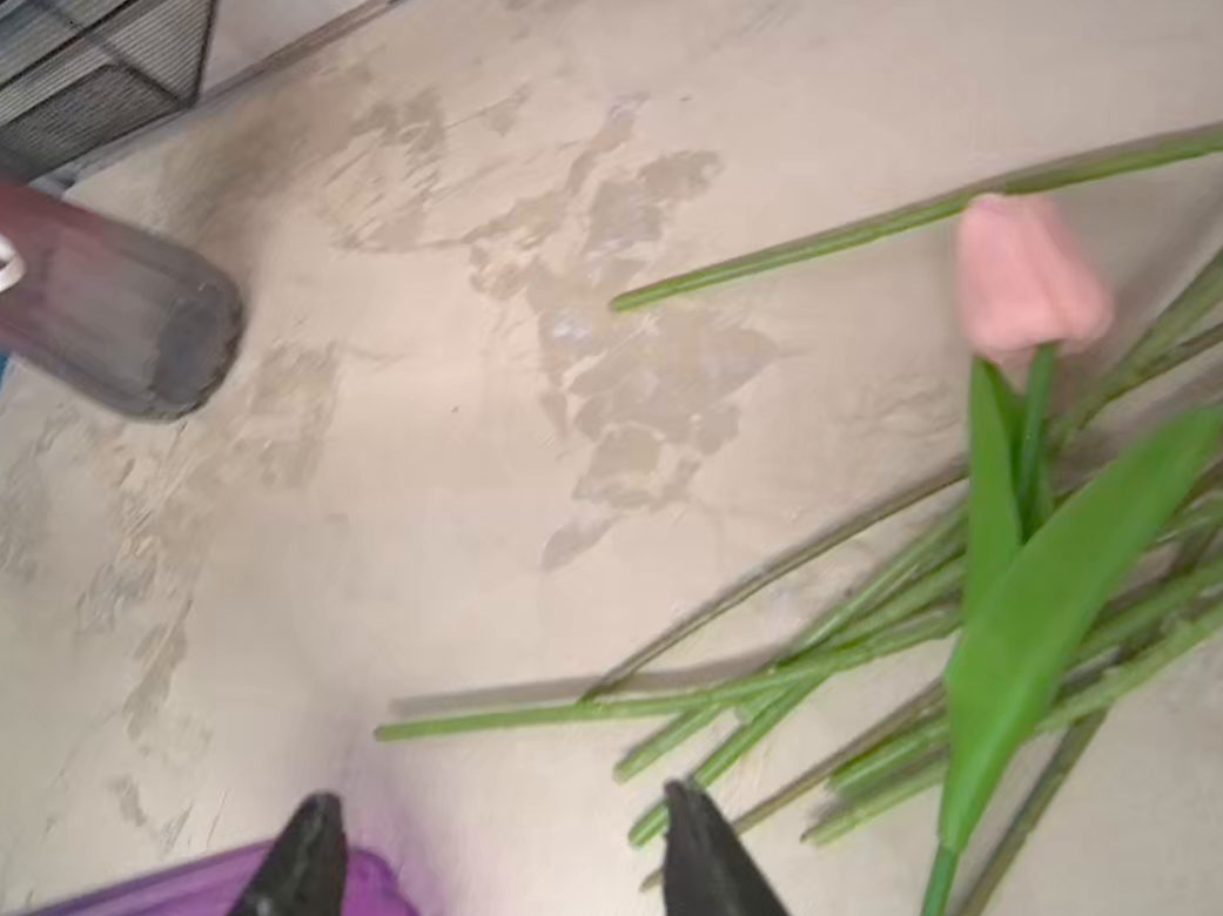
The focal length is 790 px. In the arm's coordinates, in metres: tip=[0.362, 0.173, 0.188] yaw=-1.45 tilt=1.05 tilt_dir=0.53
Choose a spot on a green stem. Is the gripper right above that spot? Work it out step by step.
Green stem: pixel (943, 860)
Where the gripper would land: (848, 822)
Gap right in the image ≈ 0.024 m
Gap up in the image ≈ -0.007 m
Image right, in the arm's axes = (cos(yaw), sin(yaw)) = (cos(-1.45), sin(-1.45)) = (0.121, -0.993)
Image up, in the arm's axes = (-sin(yaw), cos(yaw)) = (0.993, 0.121)
Move = gap right × image right + gap up × image up = 0.024 × (0.121, -0.993) + (-0.007) × (0.993, 0.121) = (-0.004, -0.025) m
New position = tip + move = (0.362, 0.173) + (-0.004, -0.025) = (0.358, 0.148) m
Length of the move = √((-0.004)² + (-0.025)²) = 0.025 m
Lined up (within 0.02 m)? 0.025 ≥ 0.02, so no
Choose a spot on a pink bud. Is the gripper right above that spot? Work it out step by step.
Pink bud: pixel (1029, 293)
Where the gripper would land: (848, 822)
Gap right in the image ≈ 0.077 m
Gap up in the image ≈ 0.118 m
Image right, in the arm's axes = (cos(yaw), sin(yaw)) = (cos(-1.45), sin(-1.45)) = (0.121, -0.993)
Image up, in the arm's axes = (-sin(yaw), cos(yaw)) = (0.993, 0.121)
Move = gap right × image right + gap up × image up = 0.077 × (0.121, -0.993) + 0.118 × (0.993, 0.121) = (0.126, -0.062) m
New position = tip + move = (0.362, 0.173) + (0.126, -0.062) = (0.488, 0.111) m
Length of the move = √(0.126² + (-0.062)²) = 0.140 m
Lined up (within 0.02 m)? 0.140 ≥ 0.02, so no
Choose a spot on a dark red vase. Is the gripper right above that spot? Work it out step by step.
Dark red vase: pixel (121, 311)
Where the gripper would land: (848, 822)
Gap right in the image ≈ -0.313 m
Gap up in the image ≈ 0.231 m
Image right, in the arm's axes = (cos(yaw), sin(yaw)) = (cos(-1.45), sin(-1.45)) = (0.121, -0.993)
Image up, in the arm's axes = (-sin(yaw), cos(yaw)) = (0.993, 0.121)
Move = gap right × image right + gap up × image up = -0.313 × (0.121, -0.993) + 0.231 × (0.993, 0.121) = (0.192, 0.339) m
New position = tip + move = (0.362, 0.173) + (0.192, 0.339) = (0.554, 0.512) m
Length of the move = √(0.192² + 0.339²) = 0.390 m
Lined up (within 0.02 m)? 0.390 ≥ 0.02, so no
